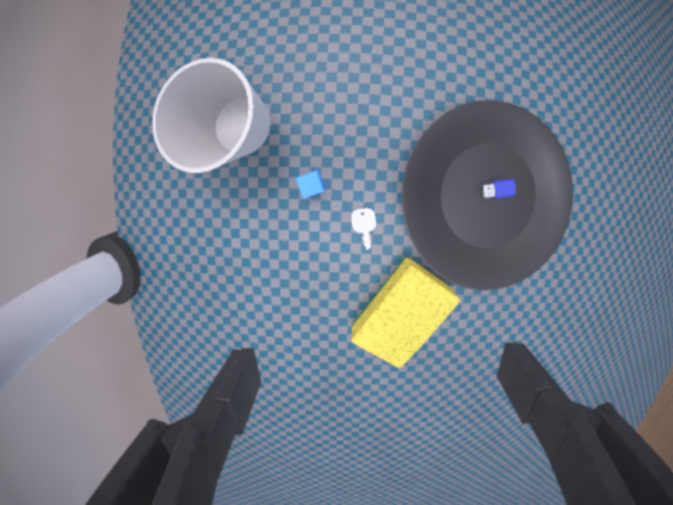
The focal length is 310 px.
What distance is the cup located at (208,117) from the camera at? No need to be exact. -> 0.26m
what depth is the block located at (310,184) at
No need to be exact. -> 0.28m
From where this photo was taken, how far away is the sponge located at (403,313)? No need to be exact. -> 0.29m
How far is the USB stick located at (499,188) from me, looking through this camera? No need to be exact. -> 0.27m
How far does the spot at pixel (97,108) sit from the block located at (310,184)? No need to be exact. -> 0.51m
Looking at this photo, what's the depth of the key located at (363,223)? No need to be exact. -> 0.30m
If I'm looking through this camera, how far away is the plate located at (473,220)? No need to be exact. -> 0.29m
